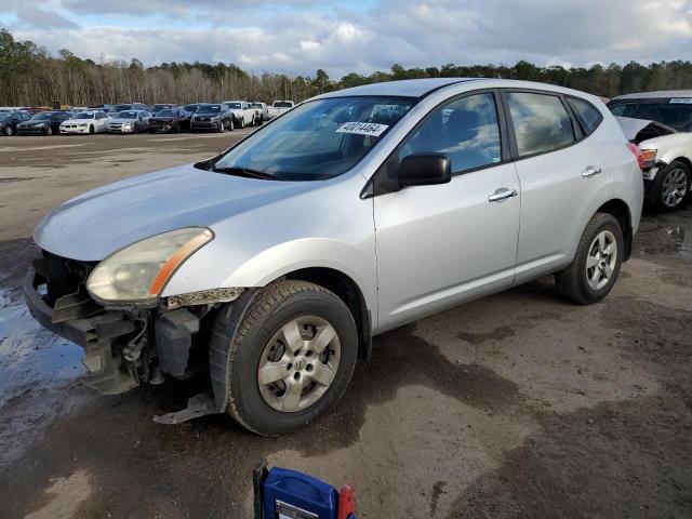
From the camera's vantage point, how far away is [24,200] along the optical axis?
31.0ft

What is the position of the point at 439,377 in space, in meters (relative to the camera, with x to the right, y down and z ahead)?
(0.58, 0.74, 3.42)

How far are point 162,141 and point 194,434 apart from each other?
83.8ft

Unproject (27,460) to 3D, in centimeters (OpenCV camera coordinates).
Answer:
(-156, 98, 269)

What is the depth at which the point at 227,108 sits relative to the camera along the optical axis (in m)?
34.5

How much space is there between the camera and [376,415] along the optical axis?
3018 mm

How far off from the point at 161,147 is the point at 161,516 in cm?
2111

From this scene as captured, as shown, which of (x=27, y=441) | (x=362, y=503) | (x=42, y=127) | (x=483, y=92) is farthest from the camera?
(x=42, y=127)

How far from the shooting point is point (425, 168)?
9.39ft

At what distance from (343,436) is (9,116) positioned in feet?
129

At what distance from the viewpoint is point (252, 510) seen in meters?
2.32

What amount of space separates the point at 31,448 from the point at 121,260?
1175 mm

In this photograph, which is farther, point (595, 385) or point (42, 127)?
point (42, 127)

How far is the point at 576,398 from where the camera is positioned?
3.17m

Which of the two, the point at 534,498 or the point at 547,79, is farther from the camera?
the point at 547,79

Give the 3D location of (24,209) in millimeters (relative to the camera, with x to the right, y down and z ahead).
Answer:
(-5086, -795, 8672)

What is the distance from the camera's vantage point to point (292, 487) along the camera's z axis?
4.84 ft

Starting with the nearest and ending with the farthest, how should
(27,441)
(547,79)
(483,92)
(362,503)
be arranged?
1. (362,503)
2. (27,441)
3. (483,92)
4. (547,79)

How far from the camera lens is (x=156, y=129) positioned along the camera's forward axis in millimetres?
33719

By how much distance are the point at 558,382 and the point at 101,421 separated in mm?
2668

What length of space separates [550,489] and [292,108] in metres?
3.14

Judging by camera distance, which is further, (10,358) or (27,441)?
(10,358)

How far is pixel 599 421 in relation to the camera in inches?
115
